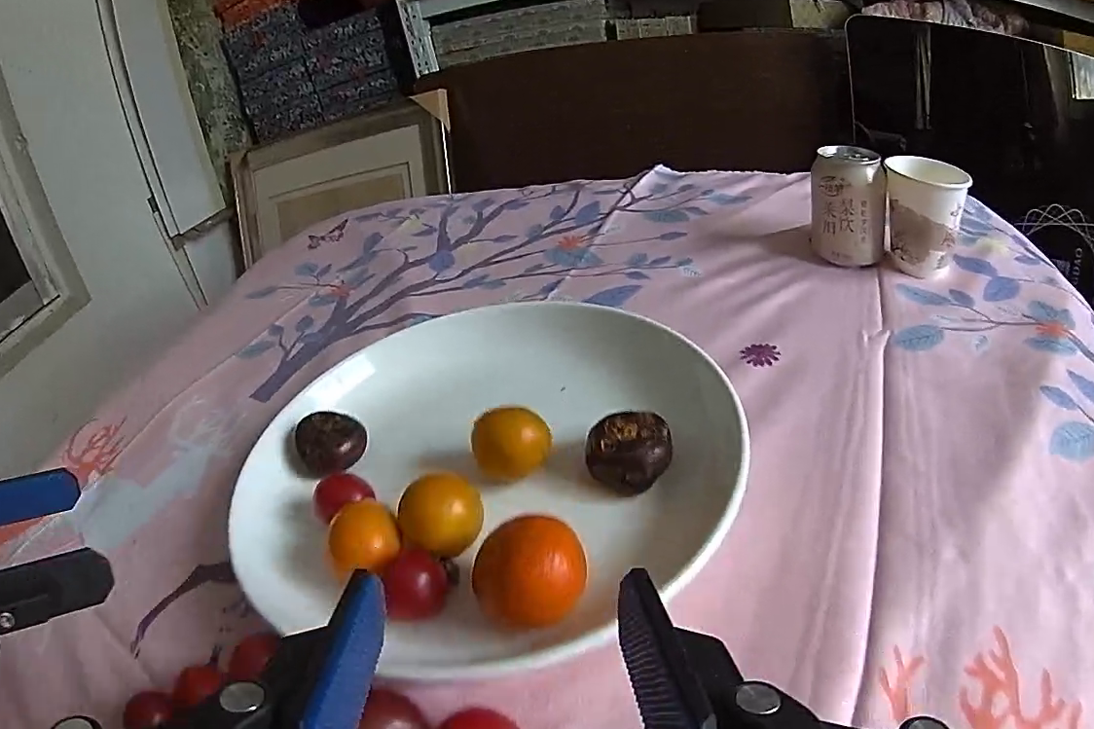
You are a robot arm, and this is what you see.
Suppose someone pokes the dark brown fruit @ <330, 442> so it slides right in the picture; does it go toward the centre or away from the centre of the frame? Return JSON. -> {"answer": "toward the centre"}
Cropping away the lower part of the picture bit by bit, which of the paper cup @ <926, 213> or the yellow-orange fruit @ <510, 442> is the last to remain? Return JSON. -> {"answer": "the paper cup"}
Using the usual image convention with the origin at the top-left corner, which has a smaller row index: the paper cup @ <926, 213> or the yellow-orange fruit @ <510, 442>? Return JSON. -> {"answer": "the paper cup"}
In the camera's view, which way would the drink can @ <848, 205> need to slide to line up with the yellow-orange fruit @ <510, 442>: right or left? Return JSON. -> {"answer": "left"}
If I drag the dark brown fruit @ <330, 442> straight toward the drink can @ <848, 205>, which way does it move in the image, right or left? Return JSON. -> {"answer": "right"}
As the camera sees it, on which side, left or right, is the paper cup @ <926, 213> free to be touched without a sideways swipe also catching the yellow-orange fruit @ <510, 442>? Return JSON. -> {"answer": "right"}
